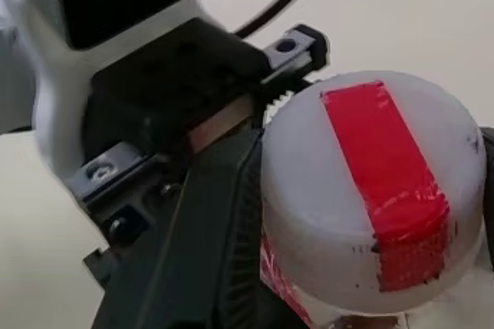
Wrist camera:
depth from camera for the cap 8.7 centimeters.
Ignore everything else; how wide is the cap? 3.4 centimeters.
